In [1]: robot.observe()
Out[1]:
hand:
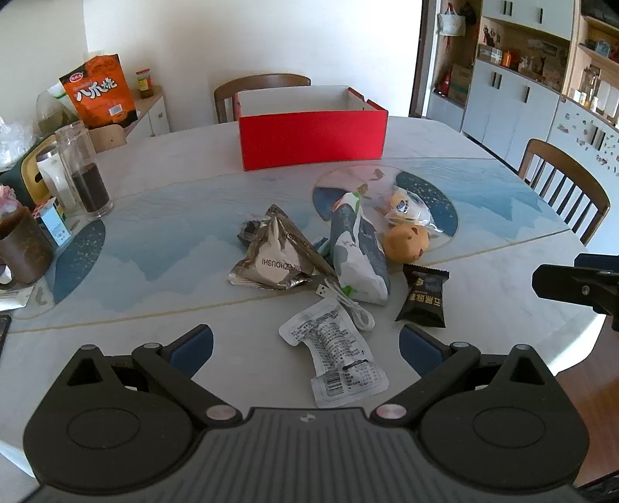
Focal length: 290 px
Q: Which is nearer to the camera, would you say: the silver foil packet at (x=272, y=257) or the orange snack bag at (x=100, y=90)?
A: the silver foil packet
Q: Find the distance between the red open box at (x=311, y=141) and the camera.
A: around 19.4 inches
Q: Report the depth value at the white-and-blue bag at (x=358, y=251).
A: around 10.0 inches
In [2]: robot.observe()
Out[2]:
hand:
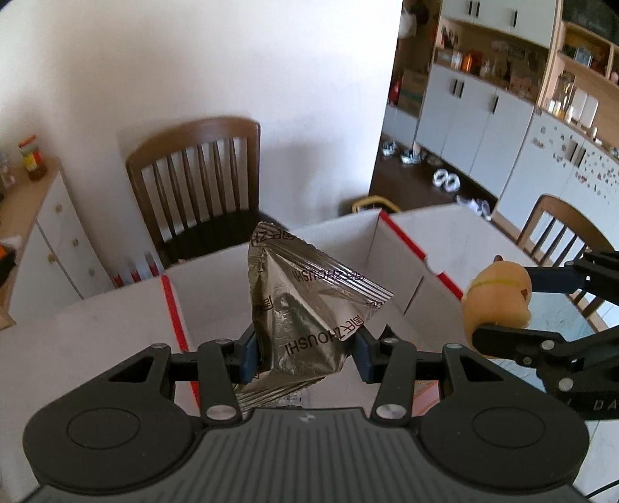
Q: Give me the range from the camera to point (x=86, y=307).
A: around 13.2 inches
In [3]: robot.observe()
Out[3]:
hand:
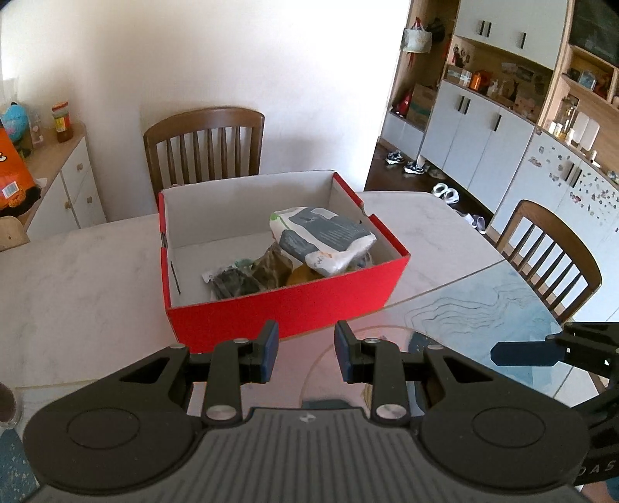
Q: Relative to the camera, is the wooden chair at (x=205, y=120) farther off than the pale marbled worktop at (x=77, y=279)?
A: yes
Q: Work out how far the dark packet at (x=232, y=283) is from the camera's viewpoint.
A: around 13.6 inches
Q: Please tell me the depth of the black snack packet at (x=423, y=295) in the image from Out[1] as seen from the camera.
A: around 11.2 inches
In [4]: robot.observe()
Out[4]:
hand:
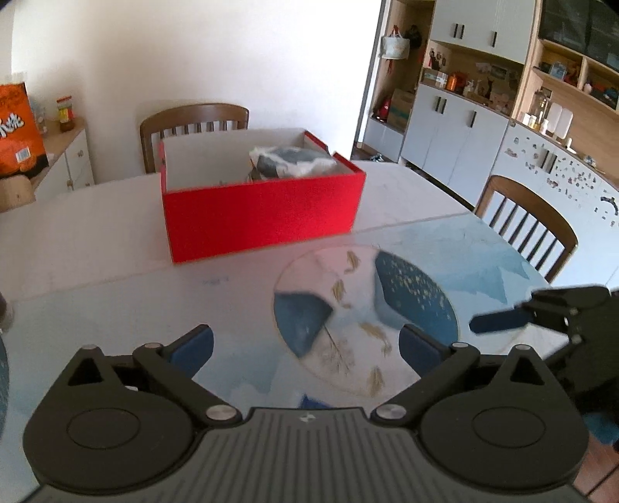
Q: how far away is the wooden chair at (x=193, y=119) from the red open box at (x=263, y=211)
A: around 34.1 inches
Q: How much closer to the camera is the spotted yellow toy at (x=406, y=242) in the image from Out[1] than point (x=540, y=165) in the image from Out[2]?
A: 43.1 inches
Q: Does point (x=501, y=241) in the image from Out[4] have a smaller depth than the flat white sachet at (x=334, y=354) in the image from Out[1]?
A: no
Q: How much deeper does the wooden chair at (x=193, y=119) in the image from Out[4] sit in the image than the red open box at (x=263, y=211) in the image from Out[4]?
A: around 24.1 inches
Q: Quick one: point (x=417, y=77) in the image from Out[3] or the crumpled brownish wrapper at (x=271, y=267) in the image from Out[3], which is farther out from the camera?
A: point (x=417, y=77) in the image from Out[3]
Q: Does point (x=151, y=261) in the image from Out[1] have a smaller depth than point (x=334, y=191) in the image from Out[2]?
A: yes
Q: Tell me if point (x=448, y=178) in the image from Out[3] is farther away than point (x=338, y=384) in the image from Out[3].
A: yes
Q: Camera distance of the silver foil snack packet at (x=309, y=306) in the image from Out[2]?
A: around 4.9 inches
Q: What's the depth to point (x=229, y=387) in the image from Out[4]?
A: around 9.6 inches
